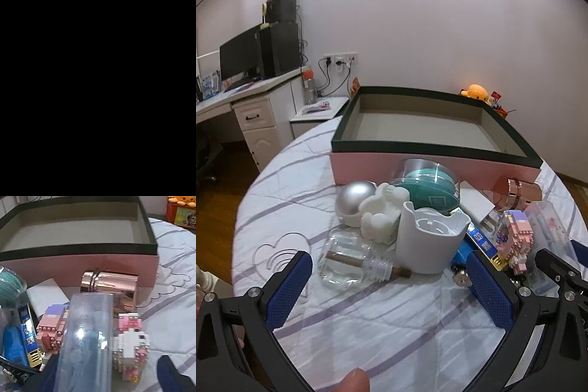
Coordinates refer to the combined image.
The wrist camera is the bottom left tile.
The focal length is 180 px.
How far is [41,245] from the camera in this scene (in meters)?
0.31

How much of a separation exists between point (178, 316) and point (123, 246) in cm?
9.6

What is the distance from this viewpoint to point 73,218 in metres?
0.39

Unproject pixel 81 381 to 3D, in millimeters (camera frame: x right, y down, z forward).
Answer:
(-10, 48, 94)

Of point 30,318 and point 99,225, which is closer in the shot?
point 30,318

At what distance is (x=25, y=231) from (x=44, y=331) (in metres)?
0.31

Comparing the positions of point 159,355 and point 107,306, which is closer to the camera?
point 107,306

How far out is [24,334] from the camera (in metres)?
0.17

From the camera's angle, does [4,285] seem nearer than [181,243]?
Yes

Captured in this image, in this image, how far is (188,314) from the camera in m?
0.18

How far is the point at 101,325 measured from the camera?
4.63 inches

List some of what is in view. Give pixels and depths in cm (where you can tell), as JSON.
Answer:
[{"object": "clear plastic case", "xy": [87, 347]}, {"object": "pink box", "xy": [65, 266], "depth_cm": 21.0}]

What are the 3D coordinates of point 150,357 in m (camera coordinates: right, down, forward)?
(0.047, 0.057, 0.154)

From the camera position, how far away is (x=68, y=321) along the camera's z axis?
0.12 meters

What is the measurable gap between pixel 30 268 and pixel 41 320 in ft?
0.33

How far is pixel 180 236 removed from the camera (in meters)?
0.31

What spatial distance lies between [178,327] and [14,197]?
1.41 meters

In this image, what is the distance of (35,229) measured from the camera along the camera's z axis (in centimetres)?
36.8
